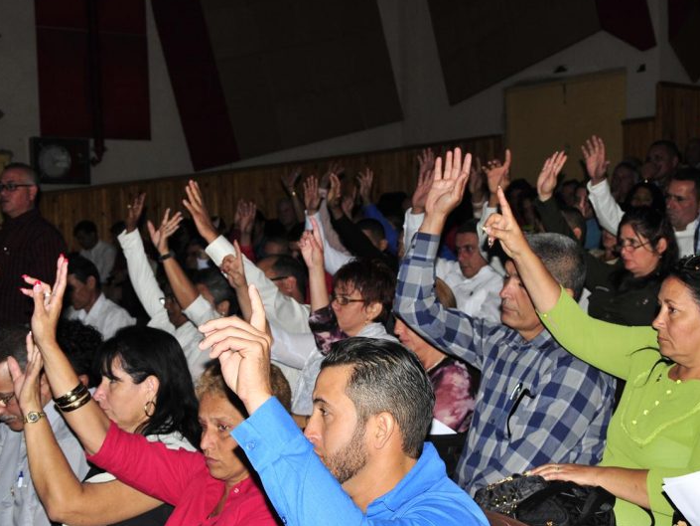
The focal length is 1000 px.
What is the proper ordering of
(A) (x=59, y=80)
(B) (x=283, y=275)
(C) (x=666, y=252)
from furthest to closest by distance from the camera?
1. (A) (x=59, y=80)
2. (B) (x=283, y=275)
3. (C) (x=666, y=252)

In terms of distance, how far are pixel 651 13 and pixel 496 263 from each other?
5.02m

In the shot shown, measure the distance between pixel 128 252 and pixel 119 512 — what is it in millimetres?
2402

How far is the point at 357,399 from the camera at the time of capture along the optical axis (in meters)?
1.82

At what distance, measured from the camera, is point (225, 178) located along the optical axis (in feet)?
36.9

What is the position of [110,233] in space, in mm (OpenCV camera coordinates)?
(-2497, -310, 10517)

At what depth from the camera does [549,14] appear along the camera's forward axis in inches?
411

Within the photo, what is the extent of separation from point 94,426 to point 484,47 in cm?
925

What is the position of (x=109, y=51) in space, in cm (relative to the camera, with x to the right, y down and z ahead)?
(-261, -229, 1099)

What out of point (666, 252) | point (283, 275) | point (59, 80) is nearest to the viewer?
point (666, 252)

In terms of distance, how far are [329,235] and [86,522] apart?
159 inches

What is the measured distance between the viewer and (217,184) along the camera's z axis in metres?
11.2

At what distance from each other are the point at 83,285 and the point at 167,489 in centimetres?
321

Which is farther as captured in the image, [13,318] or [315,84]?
[315,84]

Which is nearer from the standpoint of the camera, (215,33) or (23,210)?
(23,210)

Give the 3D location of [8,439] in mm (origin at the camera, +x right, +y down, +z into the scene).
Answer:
(-1112, 576, 3264)

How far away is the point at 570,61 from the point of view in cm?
1038

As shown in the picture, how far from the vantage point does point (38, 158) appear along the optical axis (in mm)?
10665

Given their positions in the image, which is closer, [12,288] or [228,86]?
[12,288]

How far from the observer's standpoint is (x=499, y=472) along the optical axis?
302 centimetres

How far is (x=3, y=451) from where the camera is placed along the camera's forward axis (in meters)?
3.27

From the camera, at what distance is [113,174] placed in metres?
11.0

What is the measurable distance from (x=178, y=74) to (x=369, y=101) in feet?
7.47
